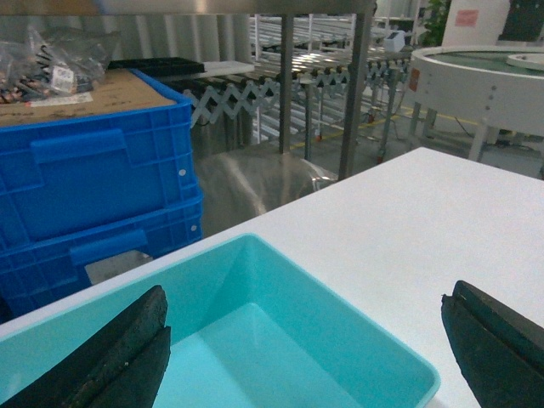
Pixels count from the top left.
### Distance and direction, both horizontal and vertical, from the gripper's aim to the blue box at 265,337?
a) left: 23 millimeters, down: 242 millimeters b) right: 23 millimeters, up: 242 millimeters c) left: 23 millimeters, up: 242 millimeters d) right: 23 millimeters, down: 242 millimeters
a

### Distance from the jaw tips to the blue box at 265,337 along the approach axis?
a) 110 millimeters b) 182 millimeters
b

